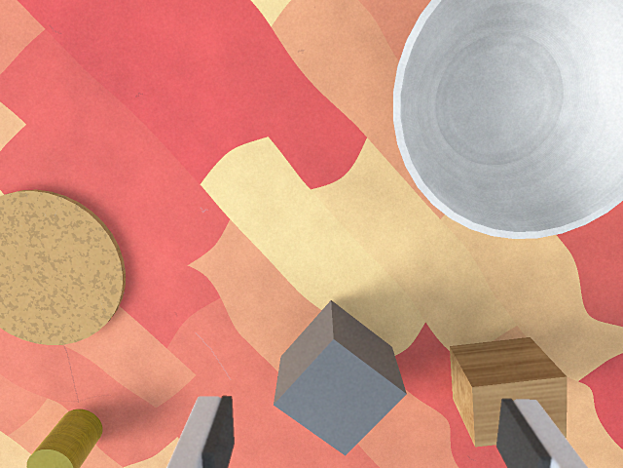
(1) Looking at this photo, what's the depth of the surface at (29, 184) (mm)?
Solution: Close to 239 millimetres.
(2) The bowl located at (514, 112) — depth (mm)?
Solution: I'd estimate 222 millimetres.
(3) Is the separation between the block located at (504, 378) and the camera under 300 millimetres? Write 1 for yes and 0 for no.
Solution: 1
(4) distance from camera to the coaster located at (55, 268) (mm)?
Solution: 246 millimetres, roughly.
